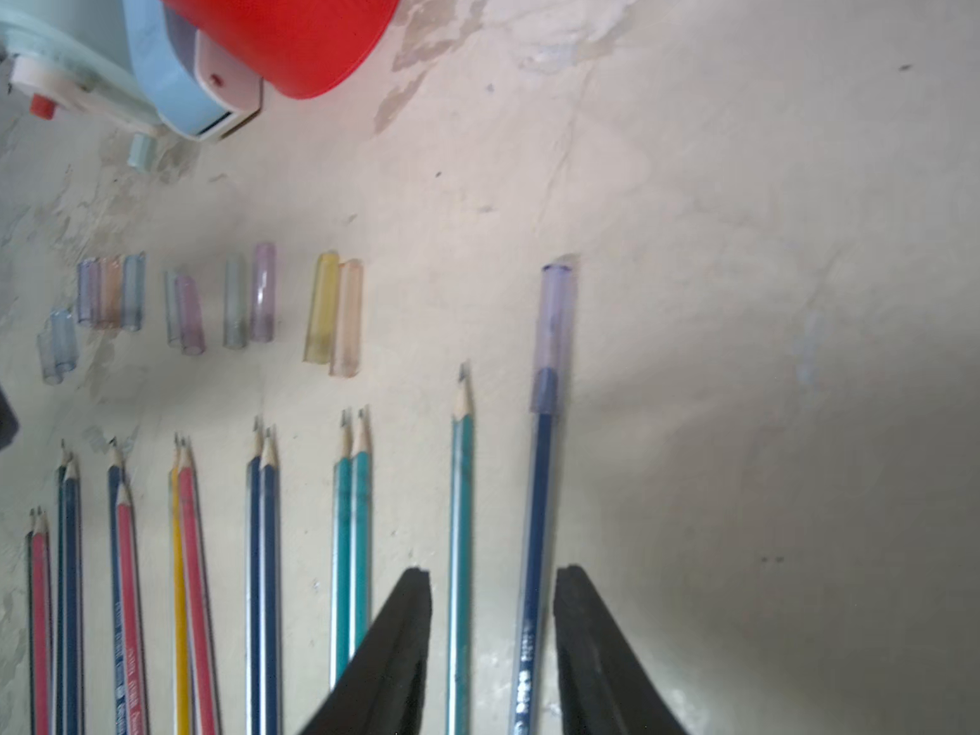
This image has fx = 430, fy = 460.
Input: Quick one: fingertip distance to the bare teal pencil seen at x=462, y=506 in millimeters?
Output: 58mm
Input: How far to the side of the end effector does the loose covers seen at x=348, y=318 lie in millimeters?
Output: left: 66mm
Input: How far do the arm's fingertips sit from the dark blue capped pencil seen at x=539, y=506 in millimeters?
Output: 48mm
Input: Would a 170mm advance of the TCP along its approach vector fall short of the loose covers seen at x=348, y=318?
Output: no
